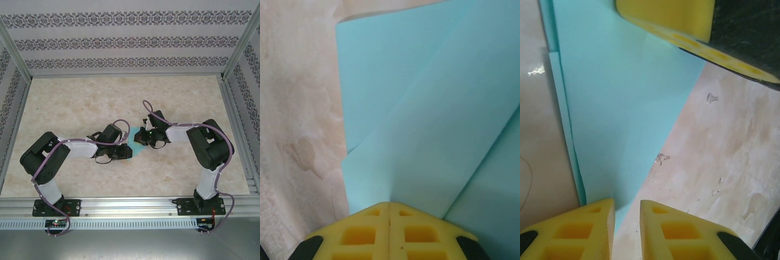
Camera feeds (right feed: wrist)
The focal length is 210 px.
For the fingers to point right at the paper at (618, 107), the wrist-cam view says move up.
